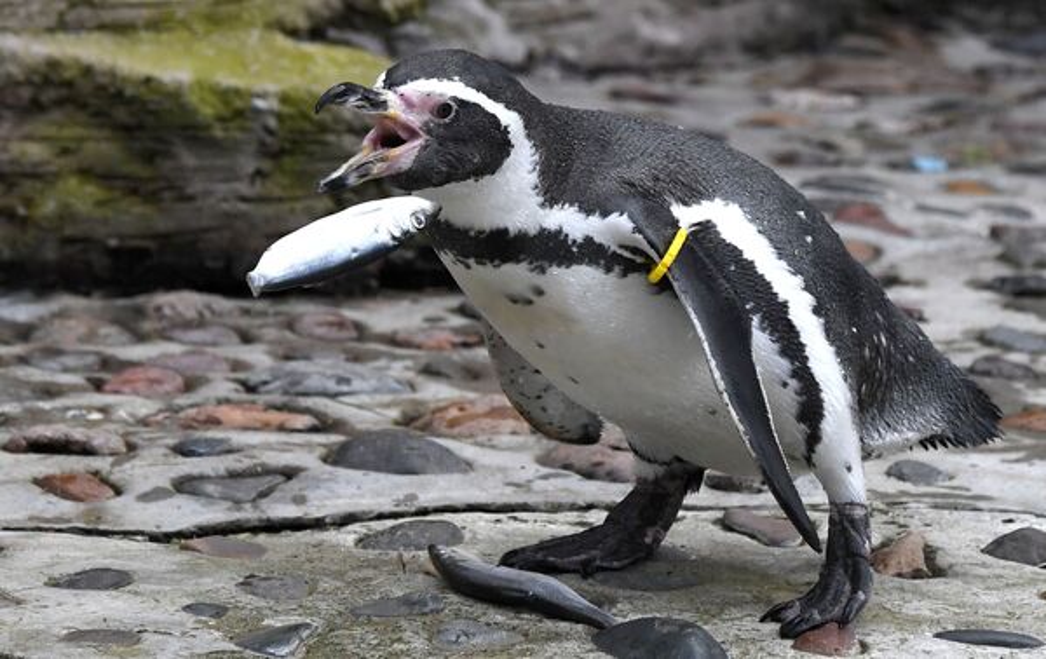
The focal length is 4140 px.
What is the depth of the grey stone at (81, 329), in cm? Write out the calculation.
Edges: (29, 338), (132, 335)
Actual span ≈ 26.9 cm
Apparent span = sqrt((132 - 29)^2 + (338 - 335)^2) = 103 px
Distance = focal length * actual span / apparent span = 4140 * 26.9 / 103 = 1081.2 cm
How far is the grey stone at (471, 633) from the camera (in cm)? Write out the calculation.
Edges: (433, 637), (520, 637)
Actual span ≈ 14.1 cm
Apparent span = 520 - 433 = 87 px
Distance = focal length * actual span / apparent span = 4140 * 14.1 / 87 = 671.0 cm
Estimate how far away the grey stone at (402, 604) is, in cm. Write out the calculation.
Edges: (350, 610), (443, 603)
Actual span ≈ 15.9 cm
Apparent span = sqrt((443 - 350)^2 + (610 - 603)^2) = 93 px
Distance = focal length * actual span / apparent span = 4140 * 15.9 / 93 = 707.8 cm
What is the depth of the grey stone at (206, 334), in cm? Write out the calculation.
Edges: (162, 335), (240, 336)
Actual span ≈ 20.4 cm
Apparent span = sqrt((240 - 162)^2 + (336 - 335)^2) = 78 px
Distance = focal length * actual span / apparent span = 4140 * 20.4 / 78 = 1082.8 cm
